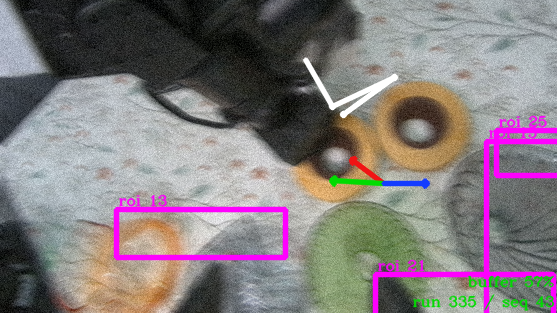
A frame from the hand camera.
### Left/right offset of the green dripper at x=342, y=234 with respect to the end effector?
44 mm right or so.

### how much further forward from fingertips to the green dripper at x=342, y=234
The green dripper at x=342, y=234: 133 mm.

